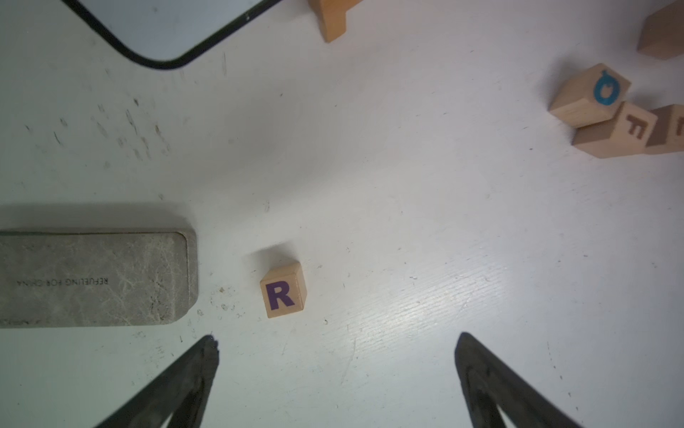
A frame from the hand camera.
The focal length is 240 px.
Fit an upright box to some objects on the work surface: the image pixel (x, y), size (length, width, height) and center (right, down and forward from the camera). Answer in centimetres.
- wooden letter block: [594, 95], [3.5, 3.4, 2.9], [19.9, -8.8, 20.0] cm
- wooden letter block: [284, 290], [3.2, 3.2, 2.9], [-4.7, 5.7, 20.2] cm

